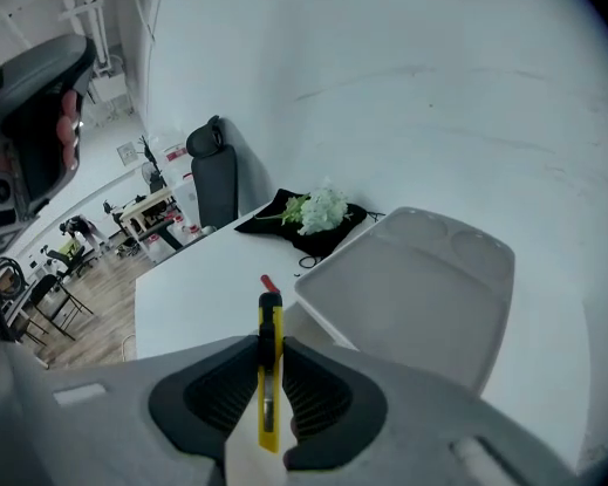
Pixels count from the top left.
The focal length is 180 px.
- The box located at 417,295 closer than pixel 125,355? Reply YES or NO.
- YES.
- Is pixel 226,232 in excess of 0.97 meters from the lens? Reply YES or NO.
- NO.
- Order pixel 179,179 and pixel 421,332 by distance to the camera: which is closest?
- Pixel 421,332.
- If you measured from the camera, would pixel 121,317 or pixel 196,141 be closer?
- Pixel 196,141.
